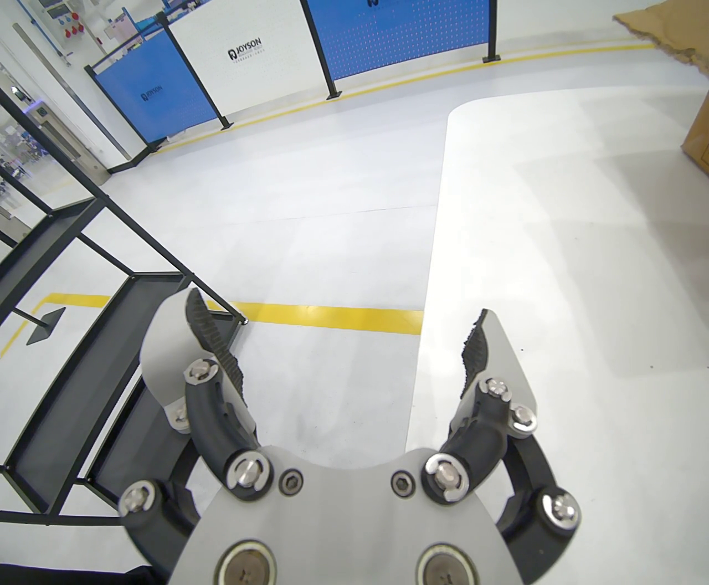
(1) Of point (384, 388) and point (251, 34), which lies nearer to the camera?
Solution: Point (384, 388).
(2) Of the black metal rack at (84, 342) and point (234, 147), which lies nearer to the camera?
Solution: The black metal rack at (84, 342).
(3) Of point (375, 154) and point (489, 35), which lies nearer to the camera?
Solution: Point (375, 154).
(4) Of point (101, 121) and point (481, 236), which lies nearer to the camera?
Solution: Point (481, 236).
(5) How far apart, point to point, are the black metal rack at (84, 342) and point (101, 121)?
Solution: 13 feet.
(6) Can you measure point (251, 34) to point (481, 236)?
Solution: 11 feet.
(7) Measure how far point (489, 35) and point (375, 154) are from each other.
Solution: 5 feet.
